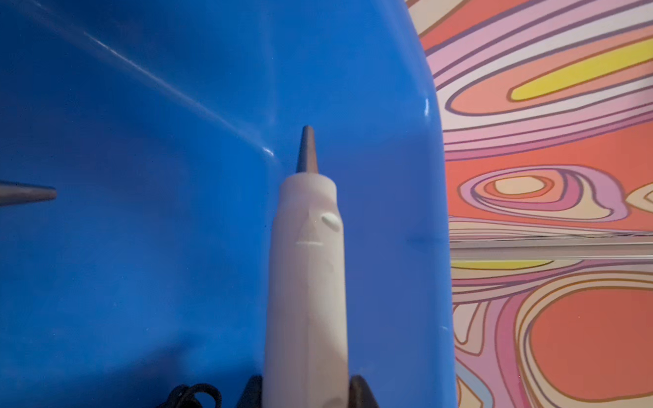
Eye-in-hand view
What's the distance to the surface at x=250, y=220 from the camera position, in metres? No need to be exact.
about 0.23 metres
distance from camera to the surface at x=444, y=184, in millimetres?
about 226 millimetres
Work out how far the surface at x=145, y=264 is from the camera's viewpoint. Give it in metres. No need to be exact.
about 0.16 metres
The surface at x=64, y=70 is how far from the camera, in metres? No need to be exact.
about 0.14 metres
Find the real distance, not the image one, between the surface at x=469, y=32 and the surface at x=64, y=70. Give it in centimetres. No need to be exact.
about 22 centimetres
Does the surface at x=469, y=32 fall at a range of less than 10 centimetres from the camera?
no
